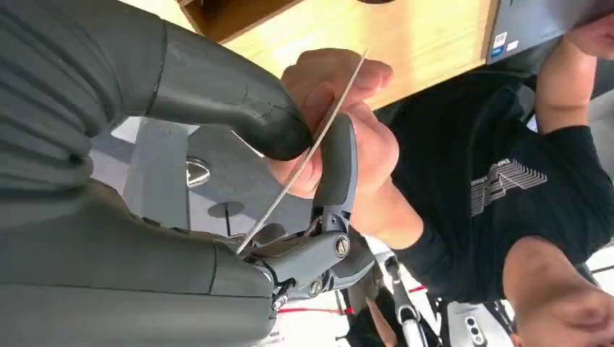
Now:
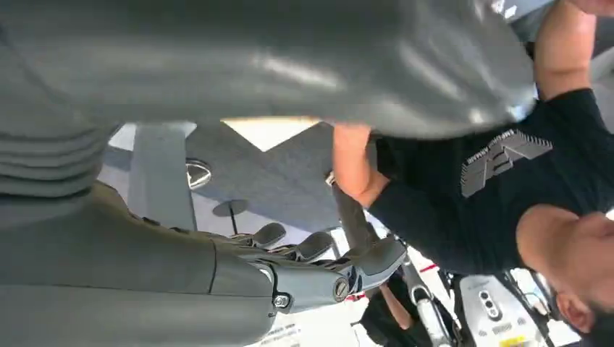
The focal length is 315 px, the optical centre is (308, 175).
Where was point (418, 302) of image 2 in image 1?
[404, 322]
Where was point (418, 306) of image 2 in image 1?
[403, 325]
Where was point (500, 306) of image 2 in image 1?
[486, 334]
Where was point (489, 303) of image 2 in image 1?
[474, 330]
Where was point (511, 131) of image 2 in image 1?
[507, 160]
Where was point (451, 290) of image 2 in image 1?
[438, 314]
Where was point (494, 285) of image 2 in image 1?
[482, 312]
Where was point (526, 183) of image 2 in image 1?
[517, 213]
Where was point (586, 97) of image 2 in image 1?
[583, 134]
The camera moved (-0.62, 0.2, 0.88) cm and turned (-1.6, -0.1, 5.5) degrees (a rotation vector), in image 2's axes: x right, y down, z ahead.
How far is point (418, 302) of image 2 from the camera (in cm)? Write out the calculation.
Match in image 1: (404, 322)
Lens distortion: small
Without the rotation = (404, 322) rotated by (1.6, 0.1, -5.5) degrees = (417, 302)
Shift in x = 417 − 418 = -1 px, too small to triangulate
Depth by eye ≈ 161.7 cm
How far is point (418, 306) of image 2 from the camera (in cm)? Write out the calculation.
Match in image 1: (403, 325)
Lens distortion: small
Without the rotation = (403, 325) rotated by (1.6, 0.1, -5.5) degrees = (416, 305)
Shift in x = 416 − 418 = -2 px, too small to triangulate
Depth by eye ≈ 160.9 cm
